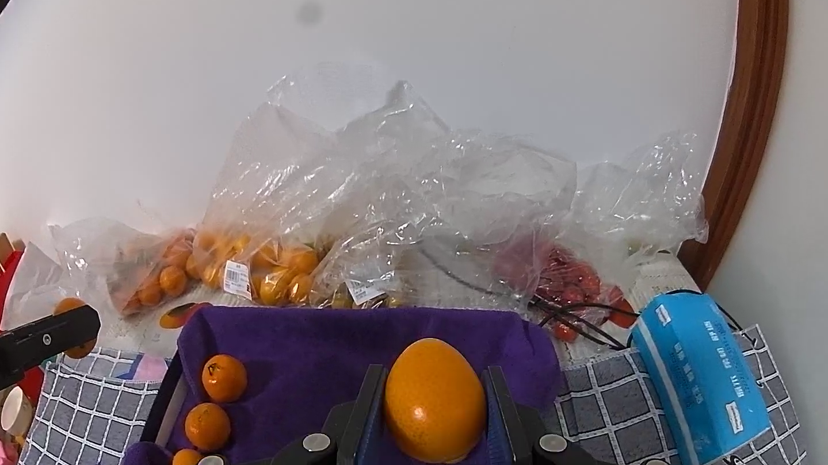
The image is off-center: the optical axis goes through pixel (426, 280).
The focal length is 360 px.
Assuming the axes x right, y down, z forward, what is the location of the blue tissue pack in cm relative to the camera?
21.2, 8.0, 20.7
